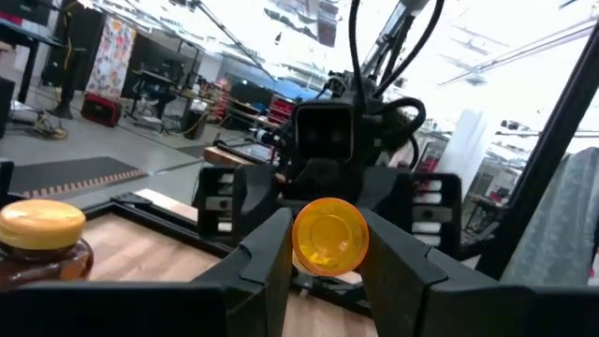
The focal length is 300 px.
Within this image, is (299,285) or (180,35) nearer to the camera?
(299,285)

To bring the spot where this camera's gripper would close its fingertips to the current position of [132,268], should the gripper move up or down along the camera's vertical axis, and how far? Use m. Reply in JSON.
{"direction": "down", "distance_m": 0.135}

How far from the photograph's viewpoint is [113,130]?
4609 mm

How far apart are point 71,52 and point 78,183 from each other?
2521 millimetres

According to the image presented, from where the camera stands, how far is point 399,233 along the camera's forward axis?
0.274 feet

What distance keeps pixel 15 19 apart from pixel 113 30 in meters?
1.471

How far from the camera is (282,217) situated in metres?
0.095

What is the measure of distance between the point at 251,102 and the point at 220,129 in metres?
0.777

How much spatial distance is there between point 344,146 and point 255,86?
5577mm

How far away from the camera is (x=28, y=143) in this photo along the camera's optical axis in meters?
3.025

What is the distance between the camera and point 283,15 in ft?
17.124

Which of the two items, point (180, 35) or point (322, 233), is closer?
point (322, 233)

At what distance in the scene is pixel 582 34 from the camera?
10.649ft

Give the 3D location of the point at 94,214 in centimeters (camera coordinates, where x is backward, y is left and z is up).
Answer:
(-56.8, 39.3, -8.3)

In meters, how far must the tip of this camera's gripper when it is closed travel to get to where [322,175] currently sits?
0.121

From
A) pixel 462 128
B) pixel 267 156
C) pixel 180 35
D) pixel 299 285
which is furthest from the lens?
pixel 180 35

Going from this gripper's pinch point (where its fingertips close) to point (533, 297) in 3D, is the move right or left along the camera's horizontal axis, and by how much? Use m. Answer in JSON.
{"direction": "right", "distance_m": 0.017}

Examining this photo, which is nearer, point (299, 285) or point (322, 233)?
point (322, 233)

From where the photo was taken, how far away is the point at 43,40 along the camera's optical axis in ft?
11.401

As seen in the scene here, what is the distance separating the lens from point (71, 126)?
160.00 inches

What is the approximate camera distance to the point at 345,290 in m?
0.596

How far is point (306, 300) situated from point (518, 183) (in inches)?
17.39

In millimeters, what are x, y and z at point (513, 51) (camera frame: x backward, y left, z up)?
(-3879, -2743, 1553)

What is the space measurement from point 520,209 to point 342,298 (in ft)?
1.193

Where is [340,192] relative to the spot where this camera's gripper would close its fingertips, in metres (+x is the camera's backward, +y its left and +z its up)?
(-0.118, -0.019, 0.003)

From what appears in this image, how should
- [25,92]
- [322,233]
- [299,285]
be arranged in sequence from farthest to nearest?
[25,92], [299,285], [322,233]

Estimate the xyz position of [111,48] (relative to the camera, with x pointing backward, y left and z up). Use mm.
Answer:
(-4774, 3019, 1954)
